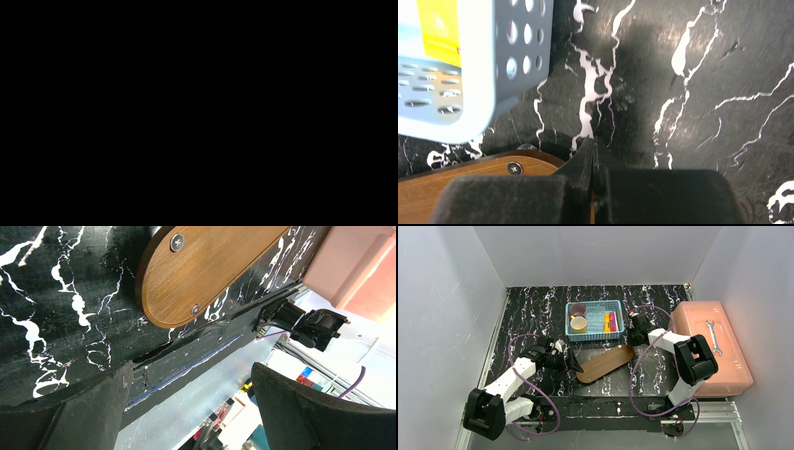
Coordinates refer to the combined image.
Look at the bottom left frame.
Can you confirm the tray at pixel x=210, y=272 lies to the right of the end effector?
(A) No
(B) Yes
(B) Yes

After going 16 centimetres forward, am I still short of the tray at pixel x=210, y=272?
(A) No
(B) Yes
(A) No

